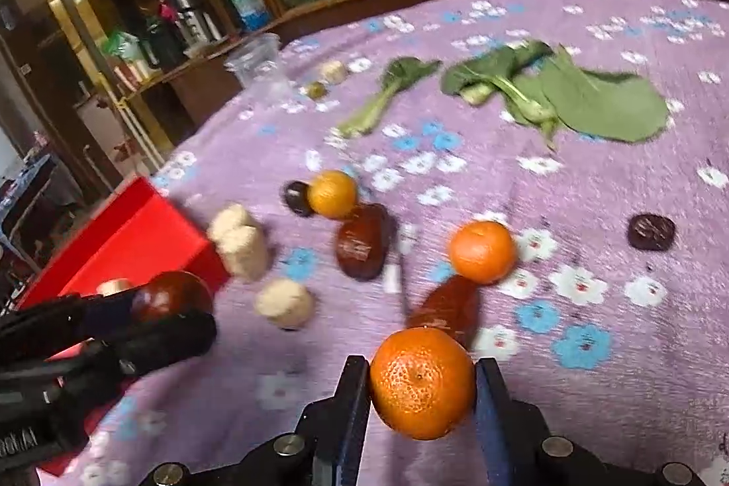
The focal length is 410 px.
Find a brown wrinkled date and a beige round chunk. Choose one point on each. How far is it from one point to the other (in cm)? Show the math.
Brown wrinkled date: at (450, 308), depth ≈ 17.7 cm
Beige round chunk: at (285, 302), depth ≈ 21.4 cm
Difference across the image ≈ 8.7 cm
Depth difference = 21.4 − 17.7 = 3.7 cm
Straight-line distance = √(difference across the image² + depth difference²) = √(8.7² + 3.7²) = 9.5 cm
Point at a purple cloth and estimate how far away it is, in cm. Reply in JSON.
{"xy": [623, 365], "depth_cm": 15.4}
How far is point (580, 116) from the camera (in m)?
0.270
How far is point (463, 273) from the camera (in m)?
0.195
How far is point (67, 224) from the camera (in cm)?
283.4
